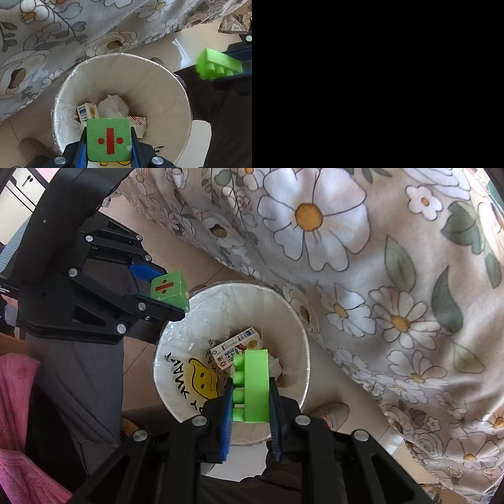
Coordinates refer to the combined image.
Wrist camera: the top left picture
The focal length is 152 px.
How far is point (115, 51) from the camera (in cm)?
26.8
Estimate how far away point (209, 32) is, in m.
0.726
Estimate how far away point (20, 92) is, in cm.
17.3
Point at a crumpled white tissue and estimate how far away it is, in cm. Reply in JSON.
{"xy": [112, 105], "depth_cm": 42.6}
